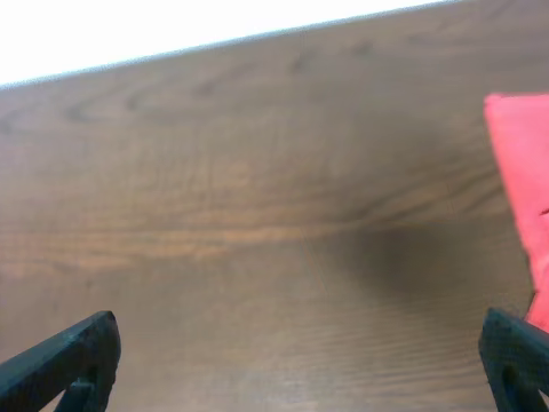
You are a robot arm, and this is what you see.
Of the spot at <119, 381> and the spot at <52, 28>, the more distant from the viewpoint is the spot at <52, 28>.
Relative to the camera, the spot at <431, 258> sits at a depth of 34.7cm.
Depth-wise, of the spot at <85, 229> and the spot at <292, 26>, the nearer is the spot at <85, 229>.
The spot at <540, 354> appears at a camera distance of 6.9cm.
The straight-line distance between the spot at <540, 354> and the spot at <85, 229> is 46.6cm.
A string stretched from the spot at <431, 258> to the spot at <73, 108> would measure 52.9cm.
